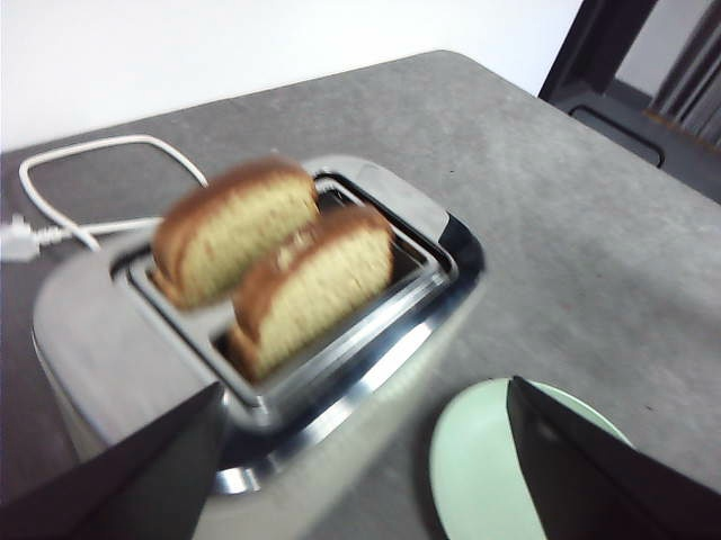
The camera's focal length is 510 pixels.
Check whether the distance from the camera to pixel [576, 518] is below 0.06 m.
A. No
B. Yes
A.
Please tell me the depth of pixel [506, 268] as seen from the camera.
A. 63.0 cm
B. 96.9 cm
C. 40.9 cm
A.
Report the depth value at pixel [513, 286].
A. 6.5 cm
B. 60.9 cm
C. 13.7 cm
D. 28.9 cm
B.
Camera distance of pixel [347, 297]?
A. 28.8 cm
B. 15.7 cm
A.
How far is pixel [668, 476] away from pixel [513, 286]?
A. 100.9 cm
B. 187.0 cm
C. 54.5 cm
C.
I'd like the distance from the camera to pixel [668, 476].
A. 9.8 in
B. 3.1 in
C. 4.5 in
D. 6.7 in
B.
